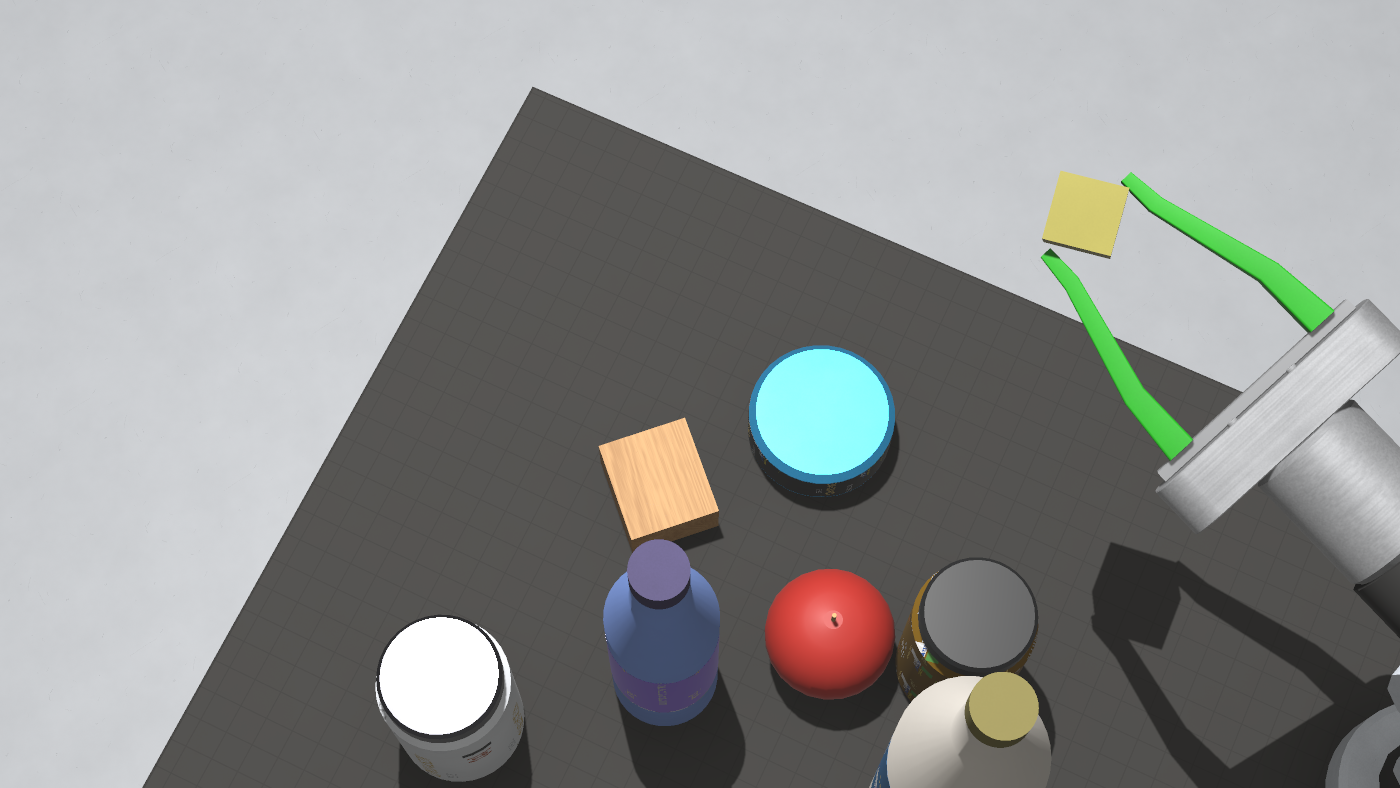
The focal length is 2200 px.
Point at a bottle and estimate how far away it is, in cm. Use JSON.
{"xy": [969, 737], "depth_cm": 96.9}
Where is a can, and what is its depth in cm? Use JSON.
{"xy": [820, 421], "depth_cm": 127.0}
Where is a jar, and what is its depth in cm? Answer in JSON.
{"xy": [967, 625], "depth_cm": 113.7}
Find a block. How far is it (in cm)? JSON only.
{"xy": [1085, 214], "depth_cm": 96.6}
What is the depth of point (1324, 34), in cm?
236.8
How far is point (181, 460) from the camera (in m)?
2.205
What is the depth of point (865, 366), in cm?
128.1
